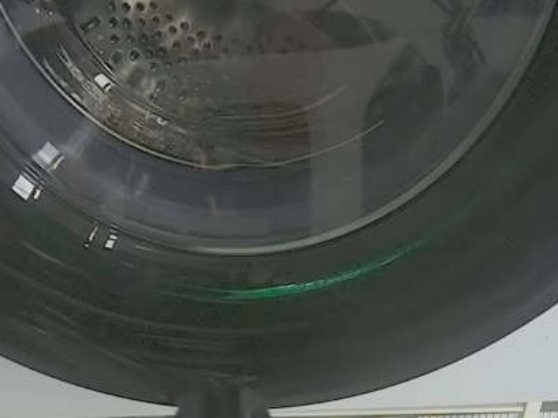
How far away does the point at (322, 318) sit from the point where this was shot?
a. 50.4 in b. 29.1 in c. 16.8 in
c
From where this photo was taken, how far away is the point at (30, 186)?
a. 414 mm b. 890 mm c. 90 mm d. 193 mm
a
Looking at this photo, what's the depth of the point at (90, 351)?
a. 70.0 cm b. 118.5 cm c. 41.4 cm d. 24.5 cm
c
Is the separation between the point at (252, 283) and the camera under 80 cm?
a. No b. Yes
b
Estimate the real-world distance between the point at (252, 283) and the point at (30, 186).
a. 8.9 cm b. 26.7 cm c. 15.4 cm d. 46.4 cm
c
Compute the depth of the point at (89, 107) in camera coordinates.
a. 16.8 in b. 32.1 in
a
